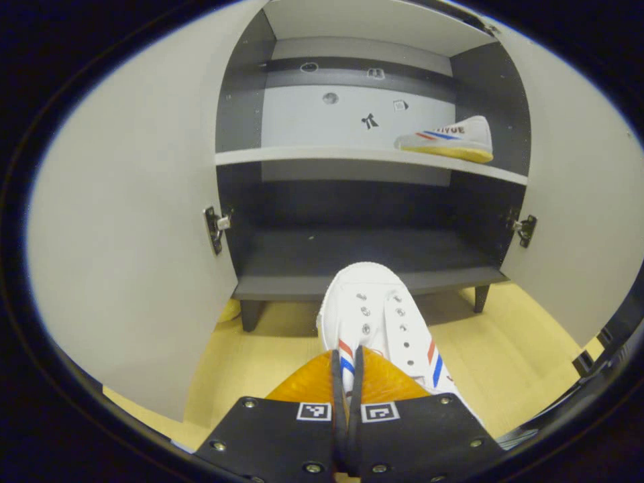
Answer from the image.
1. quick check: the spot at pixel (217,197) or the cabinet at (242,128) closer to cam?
Should be the spot at pixel (217,197).
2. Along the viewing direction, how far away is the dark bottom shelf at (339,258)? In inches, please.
About 12.8in.
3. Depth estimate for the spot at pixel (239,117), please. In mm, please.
Maybe 271mm.
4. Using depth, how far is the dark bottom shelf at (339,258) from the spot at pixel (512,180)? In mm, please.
About 295mm apart.
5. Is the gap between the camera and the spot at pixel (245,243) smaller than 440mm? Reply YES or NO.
YES
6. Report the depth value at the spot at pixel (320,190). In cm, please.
I'd estimate 46.1cm.
